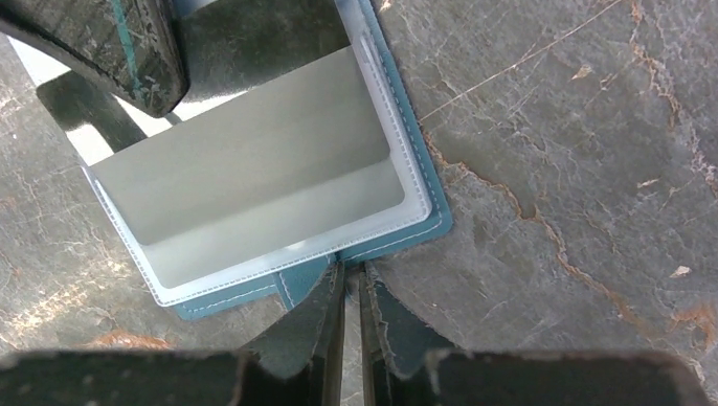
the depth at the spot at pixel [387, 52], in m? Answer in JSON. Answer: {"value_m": 0.128}
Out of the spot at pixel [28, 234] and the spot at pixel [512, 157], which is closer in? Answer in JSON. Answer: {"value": "spot at pixel [512, 157]"}
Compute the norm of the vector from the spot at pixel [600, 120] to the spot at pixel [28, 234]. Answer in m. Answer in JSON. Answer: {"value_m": 0.197}
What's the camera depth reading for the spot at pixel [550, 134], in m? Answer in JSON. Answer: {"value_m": 0.133}
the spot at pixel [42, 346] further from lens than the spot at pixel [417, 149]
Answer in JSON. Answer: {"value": true}
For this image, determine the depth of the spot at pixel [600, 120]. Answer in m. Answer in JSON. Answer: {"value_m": 0.131}
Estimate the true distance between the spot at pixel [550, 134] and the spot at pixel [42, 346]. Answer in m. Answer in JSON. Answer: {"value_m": 0.208}
